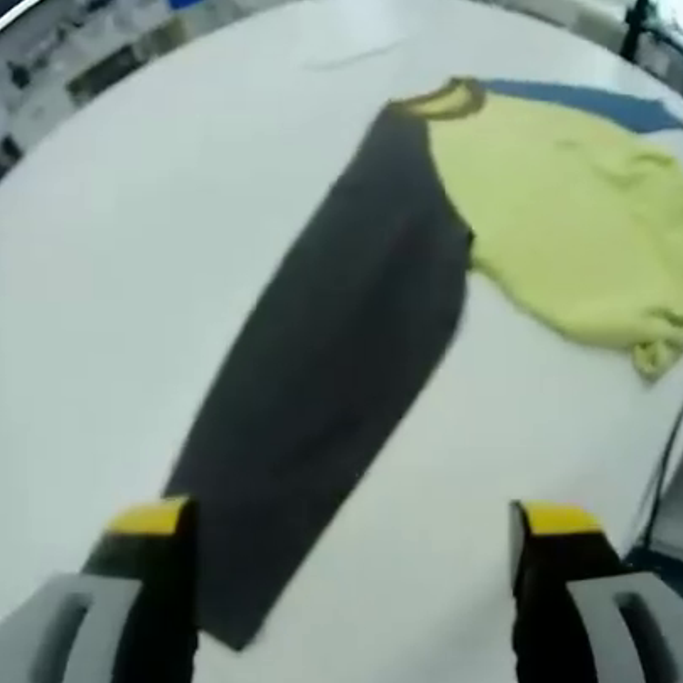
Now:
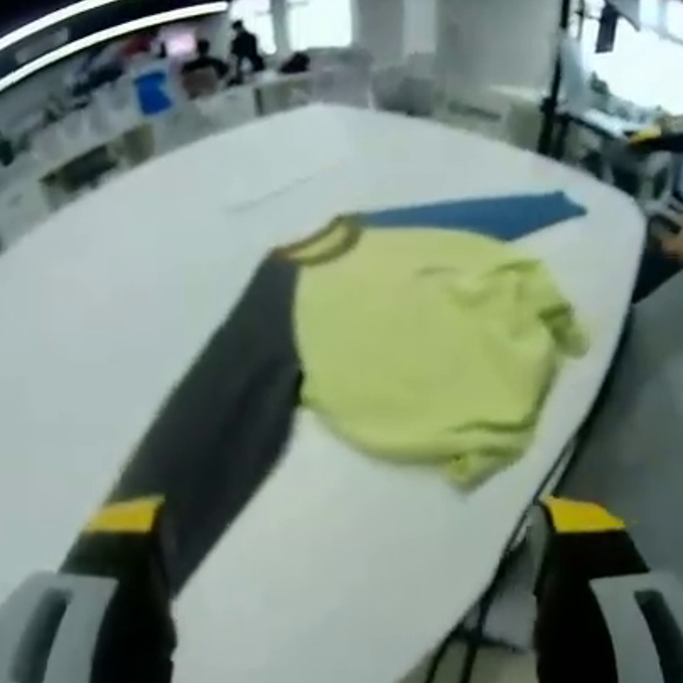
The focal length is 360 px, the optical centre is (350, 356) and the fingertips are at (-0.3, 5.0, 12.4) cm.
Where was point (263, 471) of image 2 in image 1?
[442, 341]
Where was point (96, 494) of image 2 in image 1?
[188, 409]
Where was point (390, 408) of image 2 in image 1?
[573, 281]
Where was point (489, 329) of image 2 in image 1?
[646, 216]
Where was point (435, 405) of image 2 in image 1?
[615, 284]
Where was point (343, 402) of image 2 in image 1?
[520, 269]
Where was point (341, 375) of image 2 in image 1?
[511, 239]
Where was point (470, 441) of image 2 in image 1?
[655, 328]
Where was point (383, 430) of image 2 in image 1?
[568, 306]
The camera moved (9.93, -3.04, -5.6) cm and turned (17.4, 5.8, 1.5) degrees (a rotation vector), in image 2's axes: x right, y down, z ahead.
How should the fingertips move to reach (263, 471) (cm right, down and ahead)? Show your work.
Same point in image 1: (442, 341)
Lens distortion: small
Without the rotation = (442, 341) rotated by (-17.4, -5.8, -1.5) degrees = (407, 450)
Shift in x = 407 - 263 = 144 px
Pixels from centre = 407 - 350 = 57 px
Depth = (focal length * move right - pixels from centre * move ahead) / shift = (360 * 9.93 - 57 * (-5.6)) / 144 = (3574.8 - (-319.2)) / 144 = 3894 / 144 = 27.0 cm
Right of the camera ≈ -6.9 cm
Down from the camera ≈ 9.1 cm
From the fingertips = (right, down, depth) - fingertips = (-6.9, 9.1, 27.0) - (-0.3, 5.0, 12.4) = (-6.6, 4.1, 14.6) cm
Is that point where the fingertips would close? no
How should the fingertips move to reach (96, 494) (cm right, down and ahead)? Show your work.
Same point in image 1: (188, 409)
Lens distortion: too large to triangulate
Depth by eye ≈ 24.2 cm
Right of the camera ≈ -22.5 cm
Down from the camera ≈ 12.2 cm
From the fingertips = (right, down, depth) - fingertips = (-22.5, 12.2, 24.2) - (-0.3, 5.0, 12.4) = (-22.2, 7.2, 11.8) cm
Is that point where the fingertips would close? no
